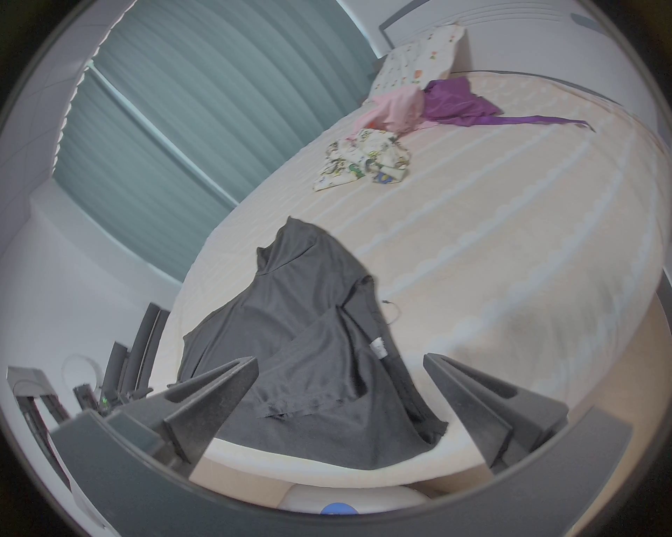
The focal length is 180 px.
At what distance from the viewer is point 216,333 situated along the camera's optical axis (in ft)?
1.153

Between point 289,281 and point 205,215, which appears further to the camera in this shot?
point 205,215

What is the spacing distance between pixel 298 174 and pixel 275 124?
981 millimetres

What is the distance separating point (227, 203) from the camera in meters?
1.548

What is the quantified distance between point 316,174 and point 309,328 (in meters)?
0.510

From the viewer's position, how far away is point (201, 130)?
1.040 metres

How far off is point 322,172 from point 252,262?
12.07 inches

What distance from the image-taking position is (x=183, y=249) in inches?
69.01

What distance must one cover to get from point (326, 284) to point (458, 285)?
15.7cm

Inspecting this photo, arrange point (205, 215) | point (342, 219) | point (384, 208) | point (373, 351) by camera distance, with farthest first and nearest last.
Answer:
1. point (205, 215)
2. point (342, 219)
3. point (384, 208)
4. point (373, 351)

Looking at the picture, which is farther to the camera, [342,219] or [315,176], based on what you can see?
[315,176]

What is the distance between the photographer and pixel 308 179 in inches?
22.42

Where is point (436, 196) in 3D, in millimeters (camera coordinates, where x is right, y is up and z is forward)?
(141, 100, 224)

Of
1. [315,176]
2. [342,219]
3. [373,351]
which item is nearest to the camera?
[373,351]

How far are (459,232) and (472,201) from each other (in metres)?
0.054

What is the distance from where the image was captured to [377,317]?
0.178 metres

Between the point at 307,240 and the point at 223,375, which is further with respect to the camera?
the point at 307,240

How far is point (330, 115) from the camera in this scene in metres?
1.221

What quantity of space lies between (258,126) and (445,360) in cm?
174.1

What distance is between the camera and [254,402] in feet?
0.639

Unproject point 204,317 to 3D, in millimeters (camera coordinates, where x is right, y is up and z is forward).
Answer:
(-395, -148, 467)

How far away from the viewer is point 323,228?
0.334m

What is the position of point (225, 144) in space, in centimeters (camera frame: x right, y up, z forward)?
(-91.1, 103.0, 118.8)
